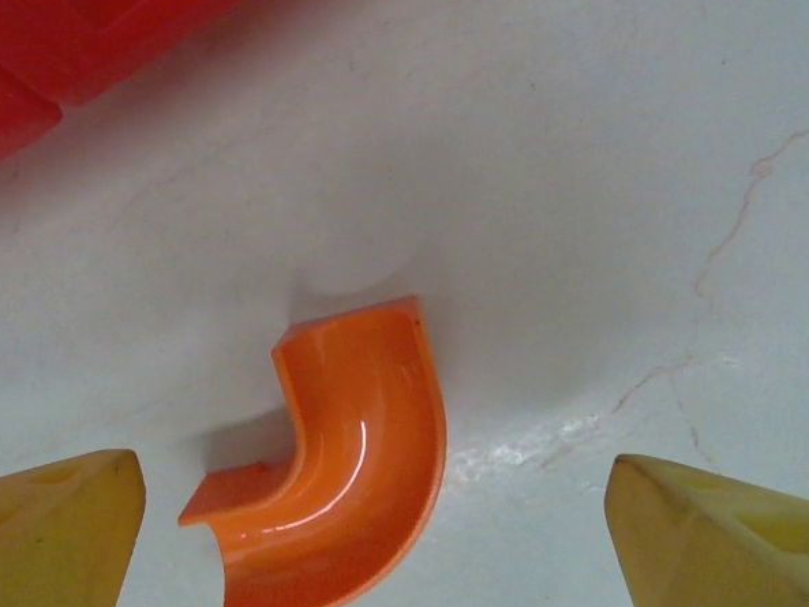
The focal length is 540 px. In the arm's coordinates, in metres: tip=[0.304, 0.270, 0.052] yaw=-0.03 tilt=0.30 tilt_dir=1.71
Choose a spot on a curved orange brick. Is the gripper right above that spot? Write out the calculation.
Curved orange brick: at (344, 467)
Going straight down, the gripper lands at: (382, 426)
Gap right in the image ~ -0.009 m
Gap up in the image ~ -0.009 m
Image right, in the arm's axes = (cos(yaw), sin(yaw)) = (cos(-0.03), sin(-0.03)) = (1.000, -0.030)
Image up, in the arm's axes = (-sin(yaw), cos(yaw)) = (0.030, 1.000)
Move = gap right * image right + gap up * image up = -0.009 * (1.000, -0.030) + (-0.009) * (0.030, 1.000) = (-0.009, -0.009) m
Target = tip + move = (0.304, 0.270) + (-0.009, -0.009) = (0.295, 0.261) m
Length of the move = sqrt((-0.009)**2 + (-0.009)**2) = 0.013 m
Lined up (within 0.02 m)? 0.013 < 0.02, so yes
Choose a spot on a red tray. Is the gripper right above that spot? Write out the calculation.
Red tray: at (17, 45)
Going straight down, the gripper lands at: (382, 426)
Gap right in the image ~ -0.054 m
Gap up in the image ~ 0.072 m
Image right, in the arm's axes = (cos(yaw), sin(yaw)) = (cos(-0.03), sin(-0.03)) = (1.000, -0.030)
Image up, in the arm's axes = (-sin(yaw), cos(yaw)) = (0.030, 1.000)
Move = gap right * image right + gap up * image up = -0.054 * (1.000, -0.030) + 0.072 * (0.030, 1.000) = (-0.052, 0.074) m
Target = tip + move = (0.304, 0.270) + (-0.052, 0.074) = (0.252, 0.344) m
Length of the move = sqrt((-0.052)**2 + 0.074**2) = 0.090 m
Lined up (within 0.02 m)? 0.090 >= 0.02, so no
